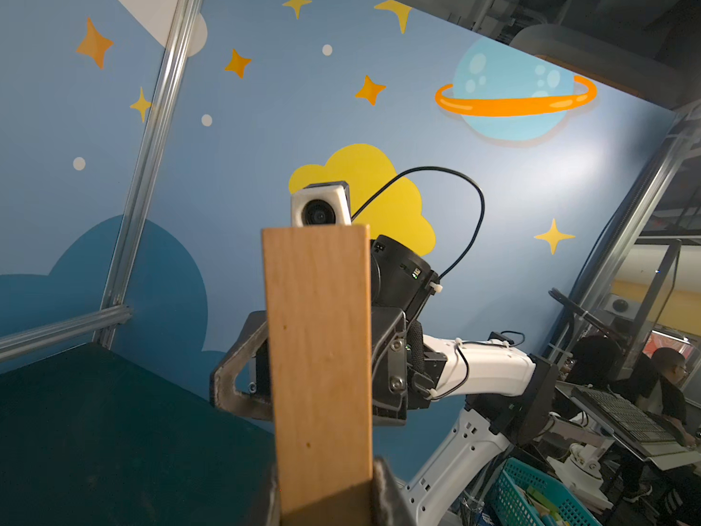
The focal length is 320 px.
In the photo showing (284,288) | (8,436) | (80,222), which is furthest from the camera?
(80,222)

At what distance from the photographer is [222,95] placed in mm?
706

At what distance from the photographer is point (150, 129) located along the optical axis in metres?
0.70

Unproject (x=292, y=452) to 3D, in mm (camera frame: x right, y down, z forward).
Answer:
(-15, 46, 77)

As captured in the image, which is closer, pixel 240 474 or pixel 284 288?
pixel 284 288

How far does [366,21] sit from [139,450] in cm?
88.6

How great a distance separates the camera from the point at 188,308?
773 millimetres

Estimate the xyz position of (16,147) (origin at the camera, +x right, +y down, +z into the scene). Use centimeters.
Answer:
(-52.3, -16.9, 46.4)

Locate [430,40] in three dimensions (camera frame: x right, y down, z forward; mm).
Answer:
(151, -405, 687)

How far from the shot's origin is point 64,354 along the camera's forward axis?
25.45 inches

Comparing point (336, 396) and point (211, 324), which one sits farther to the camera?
point (211, 324)

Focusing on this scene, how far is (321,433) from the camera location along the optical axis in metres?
0.08

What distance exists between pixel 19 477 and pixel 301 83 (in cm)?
80.1

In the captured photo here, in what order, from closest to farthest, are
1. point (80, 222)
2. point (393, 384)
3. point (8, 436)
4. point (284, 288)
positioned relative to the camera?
point (284, 288) < point (393, 384) < point (8, 436) < point (80, 222)

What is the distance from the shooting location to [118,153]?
64.6cm

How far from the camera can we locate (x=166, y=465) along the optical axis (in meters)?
0.52

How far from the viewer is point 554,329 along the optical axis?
0.74 meters

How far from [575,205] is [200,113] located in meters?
0.82

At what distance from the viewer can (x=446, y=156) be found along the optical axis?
709 mm

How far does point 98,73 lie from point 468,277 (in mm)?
809

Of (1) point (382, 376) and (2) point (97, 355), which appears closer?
(1) point (382, 376)

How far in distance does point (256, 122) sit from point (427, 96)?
0.36 metres

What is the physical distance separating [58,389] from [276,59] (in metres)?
0.77
